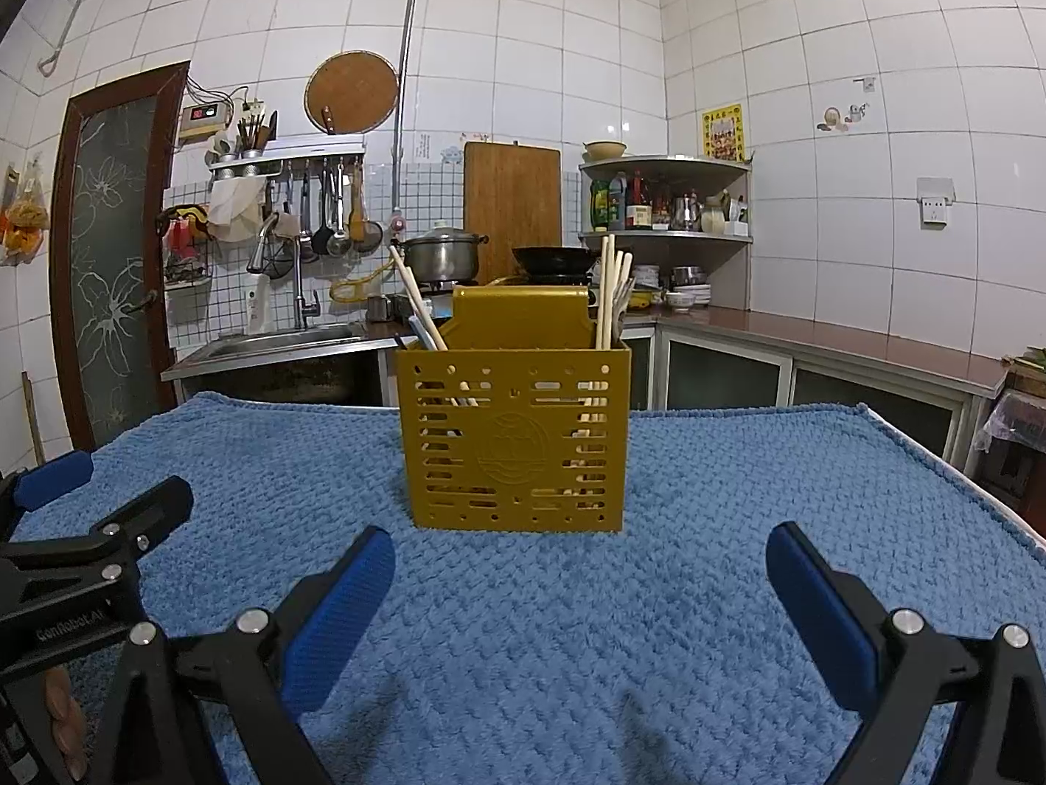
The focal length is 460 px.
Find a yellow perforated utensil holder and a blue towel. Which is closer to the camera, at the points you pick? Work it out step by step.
Yellow perforated utensil holder: pixel (512, 439), depth ≈ 29.3 cm
Blue towel: pixel (537, 699), depth ≈ 17.3 cm
Depths: 17.3 < 29.3
Answer: blue towel
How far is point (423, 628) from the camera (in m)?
0.211
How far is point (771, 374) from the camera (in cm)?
115.6
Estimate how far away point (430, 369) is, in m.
0.278
